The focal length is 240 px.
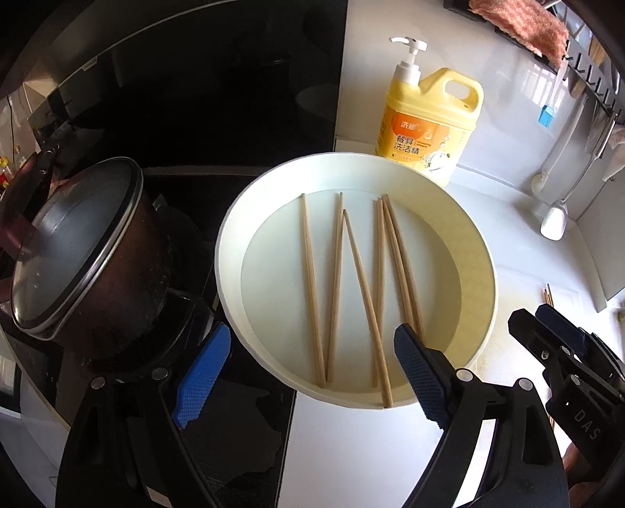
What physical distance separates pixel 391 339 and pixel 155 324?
0.753 feet

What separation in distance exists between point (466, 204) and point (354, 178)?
0.238 m

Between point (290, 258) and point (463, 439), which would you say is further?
point (290, 258)

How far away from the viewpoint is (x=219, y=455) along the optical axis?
0.554 ft

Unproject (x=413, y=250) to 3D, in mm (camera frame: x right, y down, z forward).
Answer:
(125, -13, 281)

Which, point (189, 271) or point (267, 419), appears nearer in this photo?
point (267, 419)

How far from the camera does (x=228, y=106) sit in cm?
28.3

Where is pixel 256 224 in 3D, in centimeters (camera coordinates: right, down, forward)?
(-6.7, -4.4, 27.7)

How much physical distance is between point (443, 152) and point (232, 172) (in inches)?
13.59

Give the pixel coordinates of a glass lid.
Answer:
(78, 249)

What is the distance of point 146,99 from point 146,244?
0.317 m

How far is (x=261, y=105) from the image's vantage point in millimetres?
281

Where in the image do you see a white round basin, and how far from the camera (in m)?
[493, 281], 0.199 m

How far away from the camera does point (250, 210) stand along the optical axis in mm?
260

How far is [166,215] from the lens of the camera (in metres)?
0.272

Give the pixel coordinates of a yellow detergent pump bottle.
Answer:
[430, 120]

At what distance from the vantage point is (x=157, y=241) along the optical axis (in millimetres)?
179

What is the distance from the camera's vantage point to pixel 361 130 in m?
0.376

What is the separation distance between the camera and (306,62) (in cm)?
22.2

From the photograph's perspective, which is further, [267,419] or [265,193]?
[265,193]
